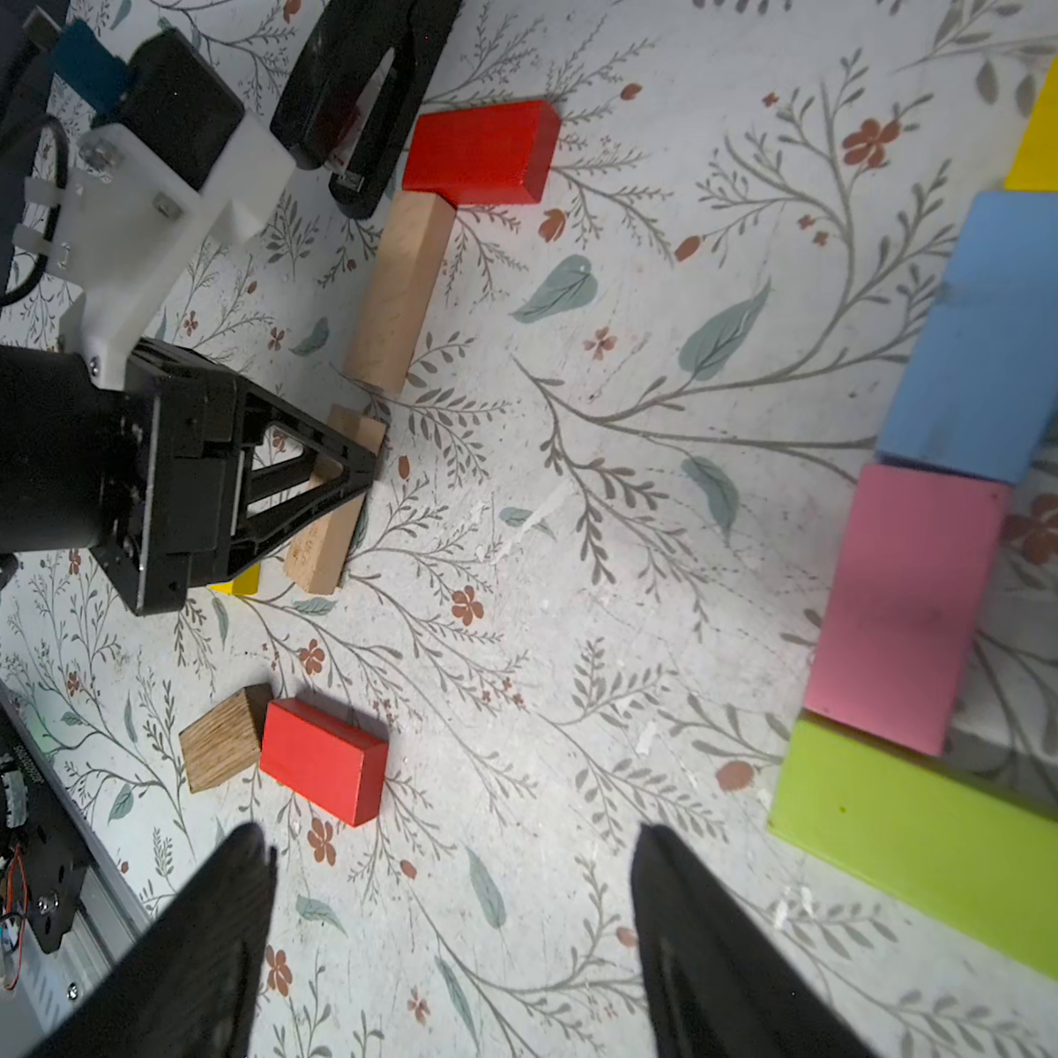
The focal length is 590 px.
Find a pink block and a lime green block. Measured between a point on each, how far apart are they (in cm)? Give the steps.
Pink block: at (926, 519), depth ≈ 14.1 cm
Lime green block: at (996, 865), depth ≈ 13.0 cm
Gap across the image ≈ 7.1 cm
Depth gap = 14.1 - 13.0 = 1.1 cm
Total distance = √(gap across the image² + depth gap²) = √(7.1² + 1.1²) = 7.2 cm
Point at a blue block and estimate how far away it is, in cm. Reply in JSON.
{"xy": [1038, 251], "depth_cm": 13.4}
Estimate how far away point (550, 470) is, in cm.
21.5
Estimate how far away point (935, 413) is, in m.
0.142
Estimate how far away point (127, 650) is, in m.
0.363
